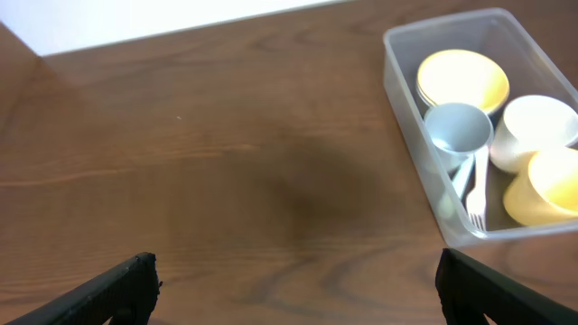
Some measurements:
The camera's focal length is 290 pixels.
How far must the end effector move forward until its tips are level with the cup at column 536, row 127, in cm? Digits only. 25.5
Align with the cup at column 536, row 127: left or right? right
